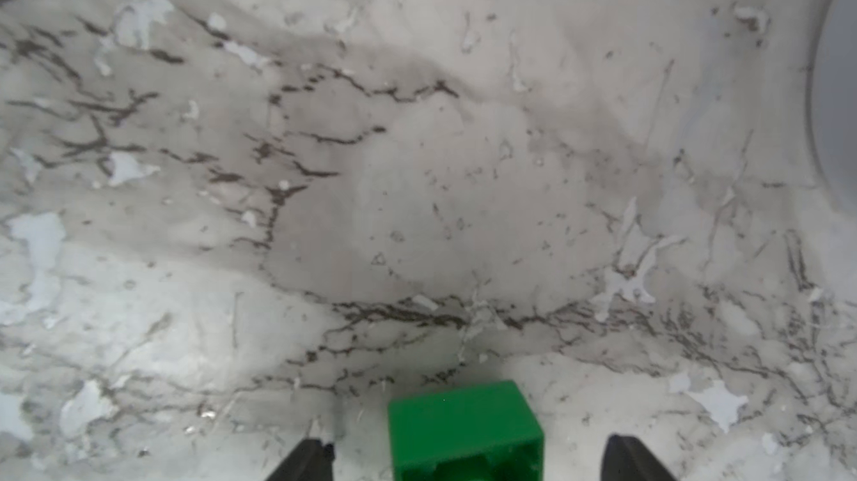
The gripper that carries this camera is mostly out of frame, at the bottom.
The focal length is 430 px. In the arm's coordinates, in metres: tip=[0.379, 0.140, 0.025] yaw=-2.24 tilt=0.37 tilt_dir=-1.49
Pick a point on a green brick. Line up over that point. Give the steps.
Green brick: pixel (464, 437)
Spot straight below the gripper: (460, 467)
Gap right in the image ≈ 0.000 m
Gap up in the image ≈ 0.009 m
Image right, in the arm's axes = (cos(yaw), sin(yaw)) = (cos(-2.24), sin(-2.24)) = (-0.620, -0.784)
Image up, in the arm's axes = (-sin(yaw), cos(yaw)) = (0.784, -0.620)
Move = gap right * image right + gap up * image up = 0.000 * (-0.620, -0.784) + 0.009 * (0.784, -0.620) = (0.007, -0.006) m
Goal = tip + move = (0.379, 0.140) + (0.007, -0.006) = (0.386, 0.134) m
Length of the move = sqrt(0.007^2 + (-0.006)^2) = 0.009 m
Lined up to begin with (within 0.02 m)? 0.009 < 0.02, so yes
